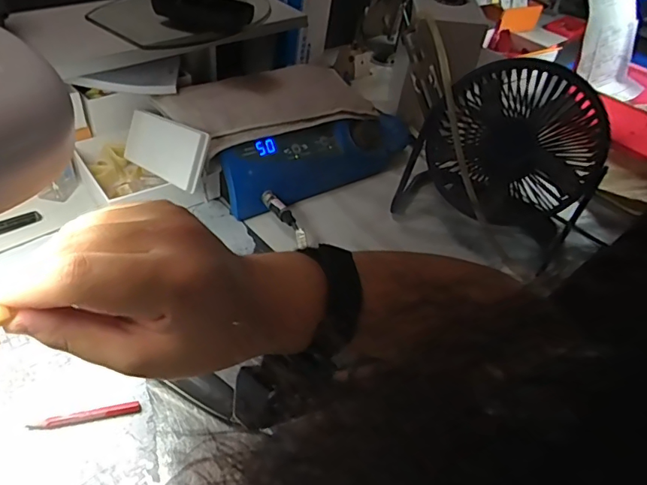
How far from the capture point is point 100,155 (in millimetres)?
544

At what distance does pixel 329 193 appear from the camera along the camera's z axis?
0.586 meters

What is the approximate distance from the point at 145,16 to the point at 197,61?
0.291 feet

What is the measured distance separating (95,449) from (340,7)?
2.765ft

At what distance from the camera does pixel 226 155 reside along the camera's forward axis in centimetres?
50.1

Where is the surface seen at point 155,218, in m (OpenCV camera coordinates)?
(-0.074, -0.011, 0.207)

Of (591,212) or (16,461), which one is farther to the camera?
(591,212)

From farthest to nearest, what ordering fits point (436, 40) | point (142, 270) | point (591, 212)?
point (591, 212), point (436, 40), point (142, 270)

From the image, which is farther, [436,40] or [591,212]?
[591,212]

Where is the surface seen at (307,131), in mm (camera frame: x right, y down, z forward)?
(-19, -131, 564)

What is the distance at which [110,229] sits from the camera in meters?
0.197

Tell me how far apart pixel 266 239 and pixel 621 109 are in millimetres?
614

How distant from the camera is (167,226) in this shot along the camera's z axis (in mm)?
204

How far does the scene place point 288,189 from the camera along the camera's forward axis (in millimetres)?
547

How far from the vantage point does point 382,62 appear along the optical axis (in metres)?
0.899

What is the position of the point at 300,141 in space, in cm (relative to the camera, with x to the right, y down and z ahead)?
(-2.7, -11.8, 55.4)

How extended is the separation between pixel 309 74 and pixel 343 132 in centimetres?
11.1

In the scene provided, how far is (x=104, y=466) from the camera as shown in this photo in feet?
1.066

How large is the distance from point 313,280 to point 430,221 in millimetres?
328

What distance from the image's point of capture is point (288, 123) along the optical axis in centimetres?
54.5

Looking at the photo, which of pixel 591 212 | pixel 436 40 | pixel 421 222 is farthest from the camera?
pixel 591 212

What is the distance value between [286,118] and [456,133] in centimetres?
18.8

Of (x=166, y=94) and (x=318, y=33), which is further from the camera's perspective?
(x=318, y=33)
